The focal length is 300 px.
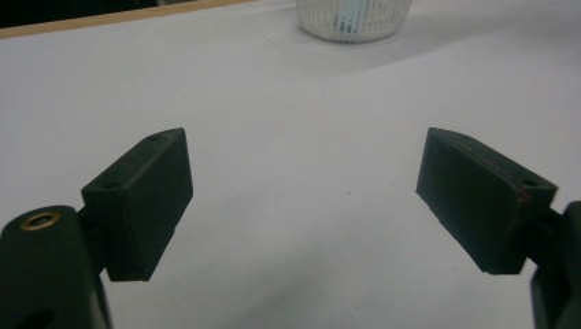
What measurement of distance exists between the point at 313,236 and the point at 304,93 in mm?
132

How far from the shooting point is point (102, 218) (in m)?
0.07

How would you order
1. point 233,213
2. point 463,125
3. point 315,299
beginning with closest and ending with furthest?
1. point 315,299
2. point 233,213
3. point 463,125

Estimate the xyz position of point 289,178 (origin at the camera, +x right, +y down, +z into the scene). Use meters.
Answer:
(-0.001, 0.008, 0.178)

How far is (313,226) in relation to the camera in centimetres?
15.5

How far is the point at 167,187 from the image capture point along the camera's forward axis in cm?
8.6

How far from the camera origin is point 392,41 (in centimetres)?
32.3

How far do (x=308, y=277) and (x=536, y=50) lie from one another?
1.210 ft

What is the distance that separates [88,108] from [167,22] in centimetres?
17.2

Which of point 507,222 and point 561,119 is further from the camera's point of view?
point 561,119

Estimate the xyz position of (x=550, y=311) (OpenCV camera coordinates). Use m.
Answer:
(0.052, 0.029, 0.059)

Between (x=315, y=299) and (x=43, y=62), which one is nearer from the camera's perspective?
(x=315, y=299)

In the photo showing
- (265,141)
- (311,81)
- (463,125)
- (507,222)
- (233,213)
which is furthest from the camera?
(311,81)

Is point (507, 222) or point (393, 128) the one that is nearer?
point (507, 222)

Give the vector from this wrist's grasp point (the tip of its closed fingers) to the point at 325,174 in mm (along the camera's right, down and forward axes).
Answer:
(16, 11, 74)

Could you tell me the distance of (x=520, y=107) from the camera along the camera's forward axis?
24.2cm

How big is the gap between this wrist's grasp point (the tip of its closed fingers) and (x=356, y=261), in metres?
0.07

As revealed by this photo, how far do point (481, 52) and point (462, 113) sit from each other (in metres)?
0.13

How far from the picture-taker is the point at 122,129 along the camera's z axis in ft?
0.67

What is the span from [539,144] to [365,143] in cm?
12.6

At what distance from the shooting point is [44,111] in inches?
8.45

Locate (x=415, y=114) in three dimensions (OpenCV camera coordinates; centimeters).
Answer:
(9.7, -3.9, 22.9)

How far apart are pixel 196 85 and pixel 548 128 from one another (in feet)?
0.91

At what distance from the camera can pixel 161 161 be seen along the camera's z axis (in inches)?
3.26

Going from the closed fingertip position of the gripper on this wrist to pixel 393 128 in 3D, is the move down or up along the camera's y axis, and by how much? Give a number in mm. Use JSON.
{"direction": "up", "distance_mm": 22}

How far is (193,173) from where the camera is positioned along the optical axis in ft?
0.58

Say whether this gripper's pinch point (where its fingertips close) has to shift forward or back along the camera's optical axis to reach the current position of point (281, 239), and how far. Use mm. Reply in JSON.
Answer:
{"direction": "forward", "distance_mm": 41}
